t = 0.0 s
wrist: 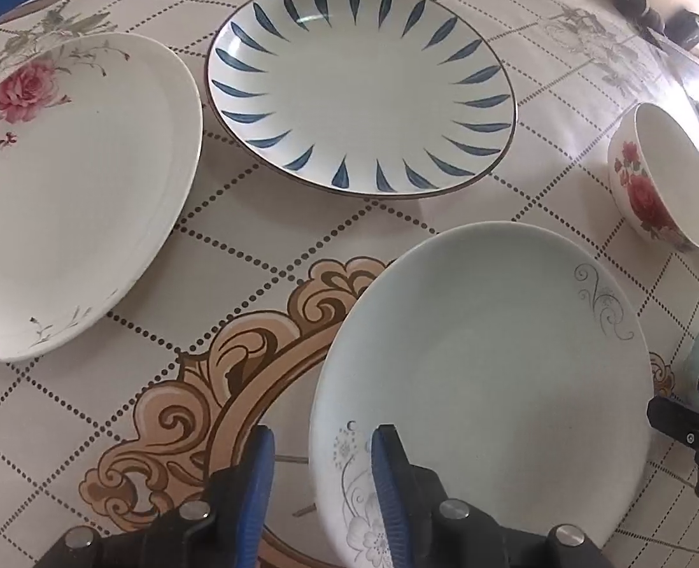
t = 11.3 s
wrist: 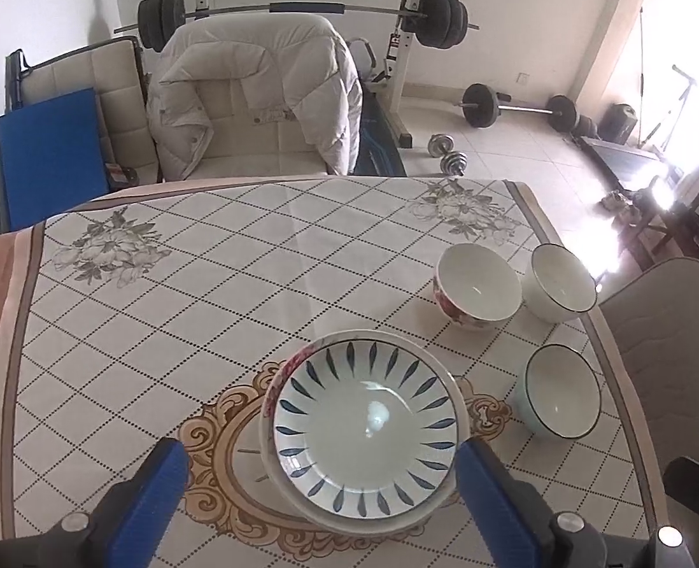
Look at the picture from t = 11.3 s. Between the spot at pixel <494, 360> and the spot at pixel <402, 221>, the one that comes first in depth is the spot at pixel <494, 360>.
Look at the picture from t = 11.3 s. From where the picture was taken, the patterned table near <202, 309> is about 412 mm away.
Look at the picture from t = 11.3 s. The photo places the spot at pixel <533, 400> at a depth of 385 mm.
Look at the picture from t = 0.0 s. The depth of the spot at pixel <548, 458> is 176 mm.
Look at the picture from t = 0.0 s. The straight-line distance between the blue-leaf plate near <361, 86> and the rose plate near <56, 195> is 184 mm.
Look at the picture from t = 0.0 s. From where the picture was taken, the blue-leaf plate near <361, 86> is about 209 mm away.
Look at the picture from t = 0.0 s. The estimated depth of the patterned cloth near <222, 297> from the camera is 174 mm.
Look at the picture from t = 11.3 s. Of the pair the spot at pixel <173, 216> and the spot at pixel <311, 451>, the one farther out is the spot at pixel <173, 216>.
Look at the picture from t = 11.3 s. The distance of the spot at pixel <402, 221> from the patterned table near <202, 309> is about 286 mm.
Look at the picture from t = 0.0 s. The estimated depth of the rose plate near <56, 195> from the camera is 170 mm.
